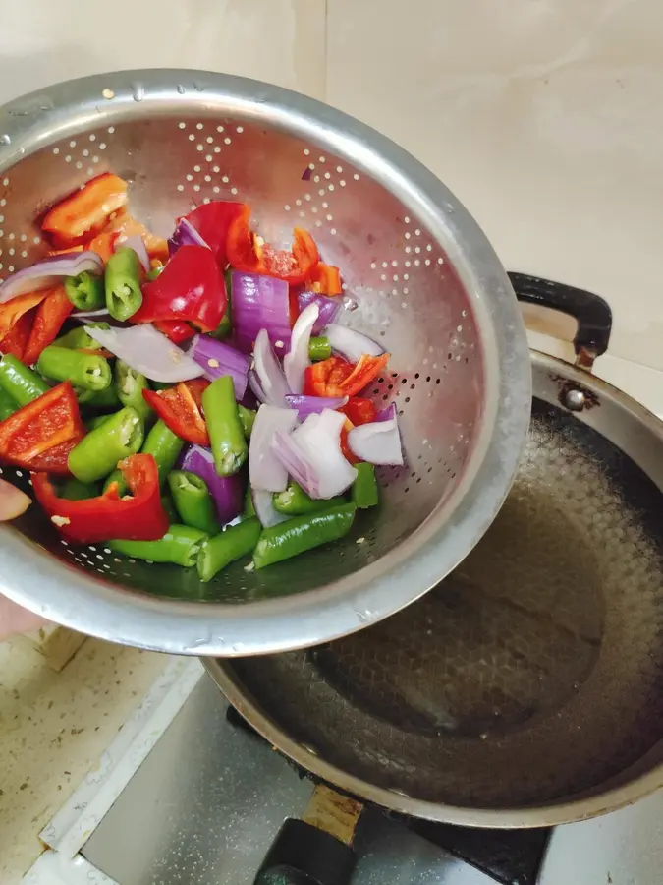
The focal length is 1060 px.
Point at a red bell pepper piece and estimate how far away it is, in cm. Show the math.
Pixel: (110, 506)
Edge pixels: (46, 512), (160, 501)
Apparent size = sqrt((160 - 46)^2 + (512 - 501)^2) = 115 px
Real size ≈ 4.5 cm
Distance = focal length * real size / apparent size = 1060 * 4.5 / 115 = 41.5 cm
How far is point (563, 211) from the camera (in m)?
0.610
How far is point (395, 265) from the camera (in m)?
0.477
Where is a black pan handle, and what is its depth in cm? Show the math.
Pixel: (575, 308)
Edge pixels: (510, 272), (608, 342)
Apparent size = sqrt((608 - 510)^2 + (342 - 272)^2) = 120 px
Real size ≈ 6.5 cm
Distance = focal length * real size / apparent size = 1060 * 6.5 / 120 = 57.4 cm
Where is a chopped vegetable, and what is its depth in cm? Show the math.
Pixel: (148, 353)
Edge pixels: (85, 327), (199, 375)
Apparent size = sqrt((199 - 85)^2 + (375 - 327)^2) = 124 px
Real size ≈ 5.4 cm
Distance = focal length * real size / apparent size = 1060 * 5.4 / 124 = 46.2 cm
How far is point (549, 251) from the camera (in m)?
0.638
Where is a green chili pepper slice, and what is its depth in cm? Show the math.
Pixel: (303, 534)
Edge pixels: (253, 555), (356, 508)
Apparent size = sqrt((356 - 253)^2 + (555 - 508)^2) = 113 px
Real size ≈ 4.7 cm
Distance = focal length * real size / apparent size = 1060 * 4.7 / 113 = 44.1 cm
